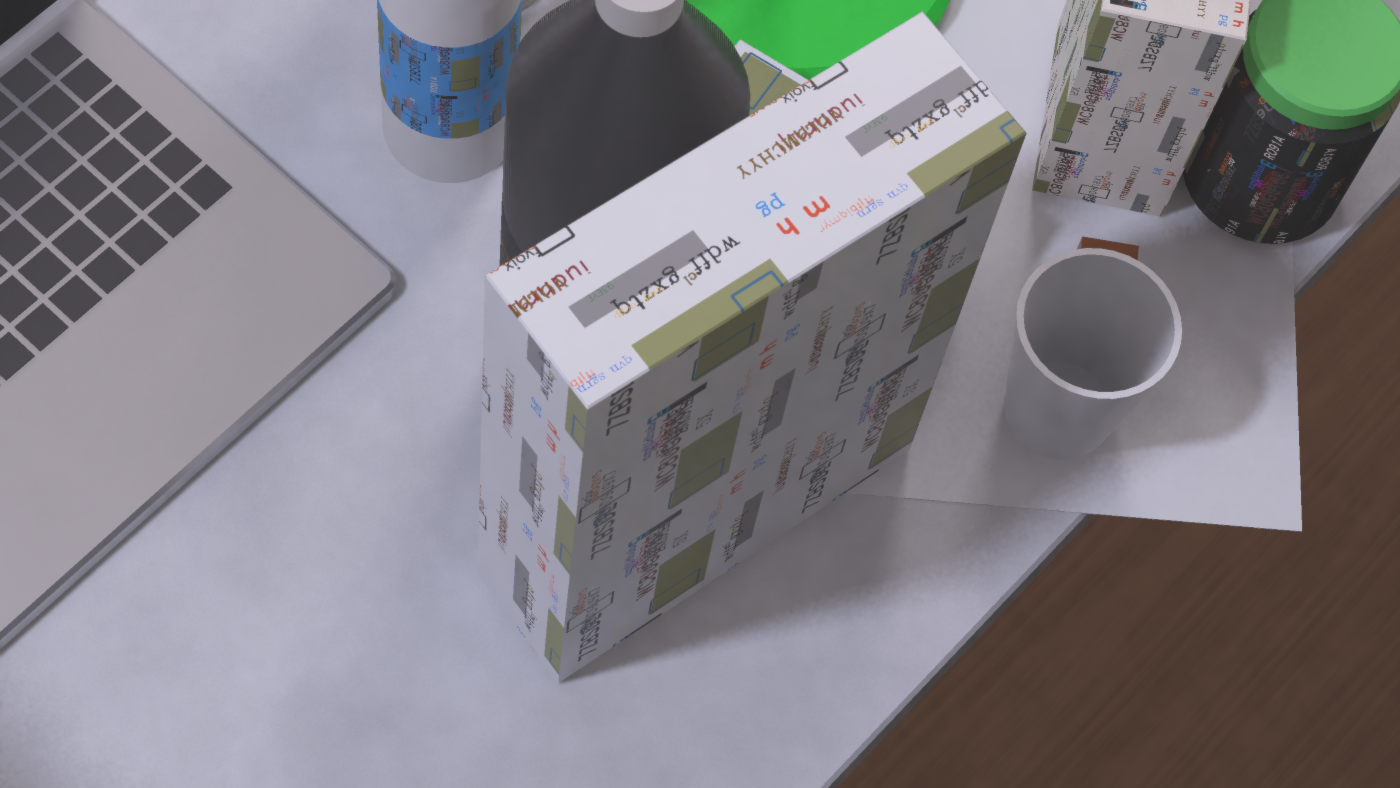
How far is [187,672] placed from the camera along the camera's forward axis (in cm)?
115.8

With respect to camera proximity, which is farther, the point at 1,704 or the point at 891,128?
the point at 1,704

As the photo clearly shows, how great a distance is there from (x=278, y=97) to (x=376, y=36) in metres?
0.054

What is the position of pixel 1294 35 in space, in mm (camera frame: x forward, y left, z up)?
(1189, -249, 150)

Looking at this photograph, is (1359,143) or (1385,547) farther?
(1385,547)

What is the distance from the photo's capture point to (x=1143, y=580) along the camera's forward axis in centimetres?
198.4

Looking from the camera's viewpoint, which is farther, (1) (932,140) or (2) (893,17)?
(2) (893,17)

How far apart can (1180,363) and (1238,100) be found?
0.401 ft

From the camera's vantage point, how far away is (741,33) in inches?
50.52

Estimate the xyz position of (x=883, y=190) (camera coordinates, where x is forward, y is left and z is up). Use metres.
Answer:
(0.959, -0.062, 0.069)

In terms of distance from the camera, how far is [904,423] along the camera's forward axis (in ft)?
3.877

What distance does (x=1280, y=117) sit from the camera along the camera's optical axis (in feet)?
3.906

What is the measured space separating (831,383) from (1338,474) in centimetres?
104.7

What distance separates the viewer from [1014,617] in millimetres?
1965

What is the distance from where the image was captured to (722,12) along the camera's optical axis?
50.67 inches

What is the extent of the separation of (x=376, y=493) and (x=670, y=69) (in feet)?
0.984

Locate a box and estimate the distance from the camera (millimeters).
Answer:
(1133,96), 1196 millimeters

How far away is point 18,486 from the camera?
1.172 m
